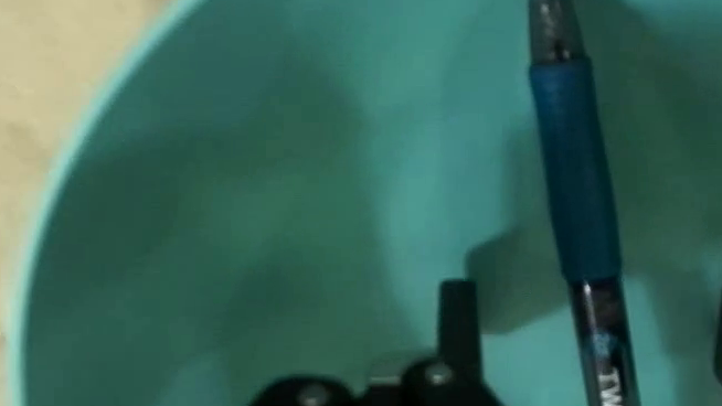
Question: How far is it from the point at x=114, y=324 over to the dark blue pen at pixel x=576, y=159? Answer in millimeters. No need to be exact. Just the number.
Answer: 80

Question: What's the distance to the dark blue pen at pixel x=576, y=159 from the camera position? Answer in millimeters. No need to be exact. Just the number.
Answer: 140

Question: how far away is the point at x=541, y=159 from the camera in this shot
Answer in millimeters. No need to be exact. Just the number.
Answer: 156

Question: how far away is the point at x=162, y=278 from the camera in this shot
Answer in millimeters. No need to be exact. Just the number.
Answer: 130

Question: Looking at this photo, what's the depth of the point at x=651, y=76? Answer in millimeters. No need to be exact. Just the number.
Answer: 147

